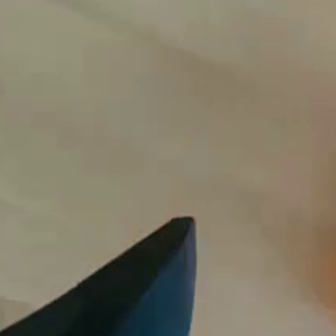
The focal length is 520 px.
The 3D distance between pixel (x=176, y=98) and pixel (x=285, y=56) comes to 5 centimetres.
In this image, the depth of pixel (x=164, y=82) is roughly 23 centimetres.
Pixel (x=301, y=101) appears at a camera distance of 23 centimetres.
The distance from the camera to pixel (x=176, y=98) is 23 centimetres.
Along the camera's viewing axis, pixel (x=329, y=167) is 23 centimetres out.
The Euclidean distance from pixel (x=329, y=167) to pixel (x=329, y=5) measures 7 centimetres.
In camera coordinates, pixel (x=329, y=5) has a depth of 21 centimetres.
From where the picture was taken, pixel (x=285, y=56) is about 22 centimetres away.
